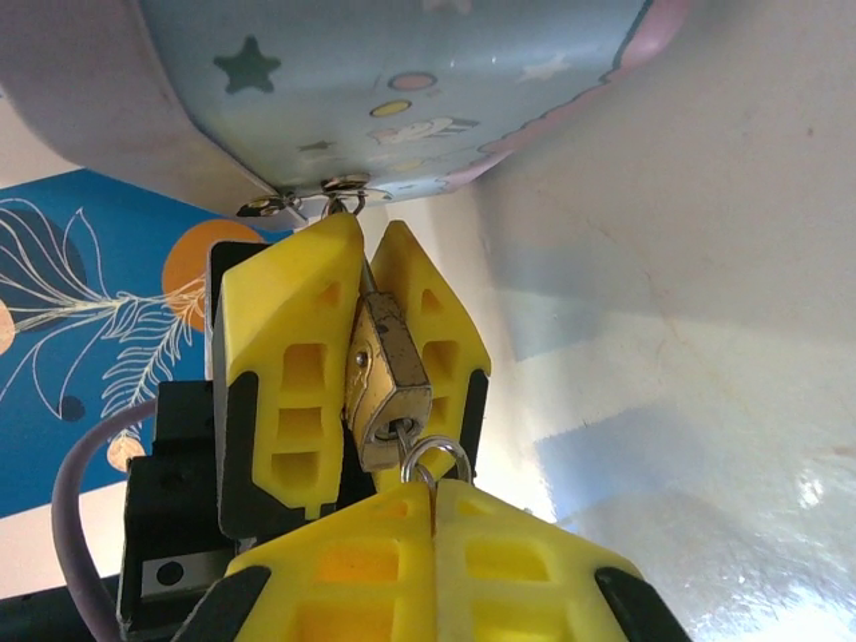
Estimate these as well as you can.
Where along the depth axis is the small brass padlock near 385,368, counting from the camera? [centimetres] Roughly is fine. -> Around 10 cm.
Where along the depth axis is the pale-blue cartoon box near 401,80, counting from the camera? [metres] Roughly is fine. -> I'd estimate 0.07 m.
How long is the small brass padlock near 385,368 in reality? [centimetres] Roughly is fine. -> I make the small brass padlock near 385,368 about 4 cm.
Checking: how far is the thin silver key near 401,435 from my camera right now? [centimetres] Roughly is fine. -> 11 cm, roughly.
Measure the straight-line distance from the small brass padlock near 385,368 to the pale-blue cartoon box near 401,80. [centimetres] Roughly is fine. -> 5 cm or so.
